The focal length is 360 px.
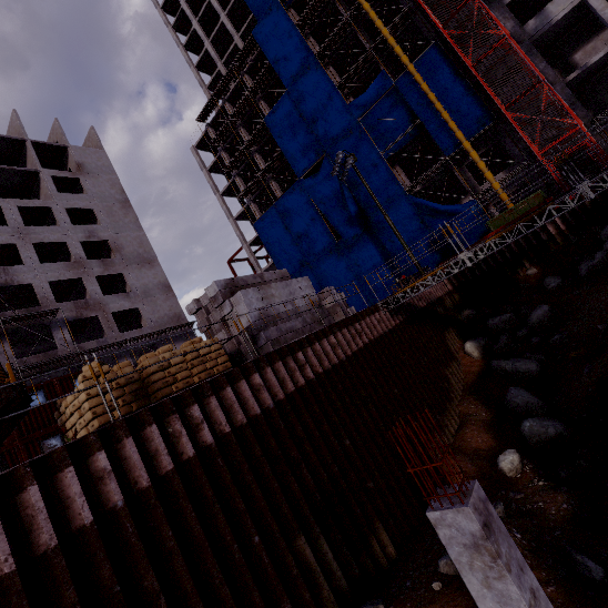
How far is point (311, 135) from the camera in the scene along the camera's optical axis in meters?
35.2

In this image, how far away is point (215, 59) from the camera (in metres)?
47.2

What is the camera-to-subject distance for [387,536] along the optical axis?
9.69 metres

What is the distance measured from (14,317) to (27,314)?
32.8 inches

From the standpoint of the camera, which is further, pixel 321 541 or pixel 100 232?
pixel 100 232

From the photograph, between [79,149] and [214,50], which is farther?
[214,50]

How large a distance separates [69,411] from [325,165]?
32.4 m

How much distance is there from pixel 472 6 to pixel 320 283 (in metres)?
25.7

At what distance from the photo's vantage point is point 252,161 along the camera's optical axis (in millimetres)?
43072

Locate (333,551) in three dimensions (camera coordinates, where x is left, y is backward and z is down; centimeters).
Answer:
(-66, -842, 573)

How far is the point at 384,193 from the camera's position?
32.3 meters

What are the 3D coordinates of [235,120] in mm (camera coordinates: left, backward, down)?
(8241, -41639, -22084)

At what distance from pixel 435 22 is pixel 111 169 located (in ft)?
117

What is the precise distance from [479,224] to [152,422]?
28.9 meters

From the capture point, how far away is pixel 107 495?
18.8 feet

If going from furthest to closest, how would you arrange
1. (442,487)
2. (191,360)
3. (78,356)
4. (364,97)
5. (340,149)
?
(340,149), (364,97), (78,356), (191,360), (442,487)

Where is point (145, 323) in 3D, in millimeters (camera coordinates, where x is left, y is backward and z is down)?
(15705, -34354, 1864)

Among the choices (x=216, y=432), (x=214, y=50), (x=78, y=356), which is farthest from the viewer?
(x=214, y=50)

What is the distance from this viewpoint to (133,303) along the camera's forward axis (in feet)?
112

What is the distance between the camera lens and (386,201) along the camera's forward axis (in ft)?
106

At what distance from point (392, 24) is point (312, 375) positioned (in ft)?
107

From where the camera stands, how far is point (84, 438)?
230 inches

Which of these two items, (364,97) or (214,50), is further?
(214,50)
